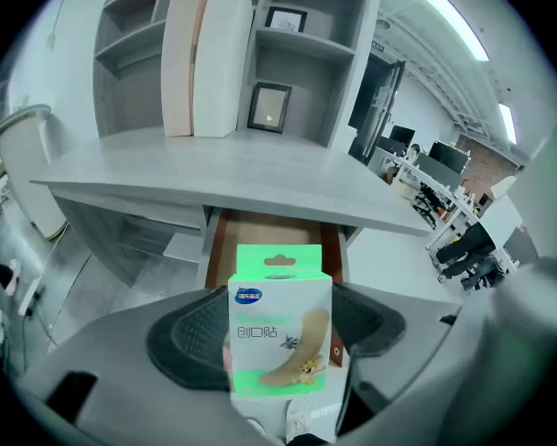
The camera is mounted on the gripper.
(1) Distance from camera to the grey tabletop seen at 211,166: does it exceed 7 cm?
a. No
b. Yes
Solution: b.
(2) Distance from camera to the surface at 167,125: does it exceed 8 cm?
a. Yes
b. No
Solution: a.
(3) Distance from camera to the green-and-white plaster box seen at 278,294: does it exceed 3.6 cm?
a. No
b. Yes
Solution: b.
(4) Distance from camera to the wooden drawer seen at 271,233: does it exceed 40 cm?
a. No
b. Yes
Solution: a.
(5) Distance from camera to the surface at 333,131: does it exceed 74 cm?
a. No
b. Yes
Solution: a.
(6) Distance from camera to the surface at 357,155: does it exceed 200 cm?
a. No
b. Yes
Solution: b.
